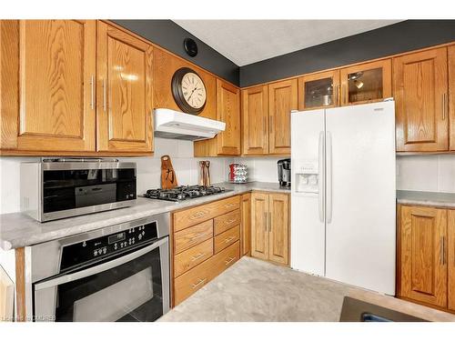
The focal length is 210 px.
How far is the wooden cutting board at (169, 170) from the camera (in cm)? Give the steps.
Endpoints: (167, 155), (167, 189)
Real size ≈ 33.4 cm
Apparent size = 189 − 155 = 34 px
Depth = focal length × real size / apparent size = 210 × 33.4 / 34 = 206.3 cm
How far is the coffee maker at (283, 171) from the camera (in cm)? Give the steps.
Endpoints: (283, 158), (284, 187)
Real size ≈ 33.3 cm
Apparent size = √((284 − 283)² + (187 − 158)²) = 29 px
Depth = focal length × real size / apparent size = 210 × 33.3 / 29 = 241.1 cm
